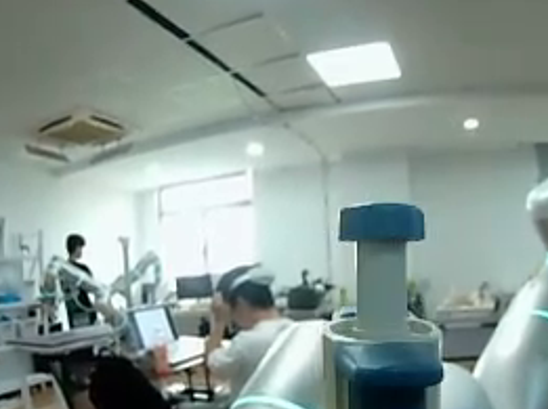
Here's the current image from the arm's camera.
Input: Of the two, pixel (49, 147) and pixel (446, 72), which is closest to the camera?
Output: pixel (446, 72)
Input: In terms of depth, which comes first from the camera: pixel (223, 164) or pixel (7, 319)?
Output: pixel (7, 319)
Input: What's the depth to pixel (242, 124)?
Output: 4.3 m
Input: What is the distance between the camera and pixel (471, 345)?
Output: 1.8 m
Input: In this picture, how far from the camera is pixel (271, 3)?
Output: 2.4 m
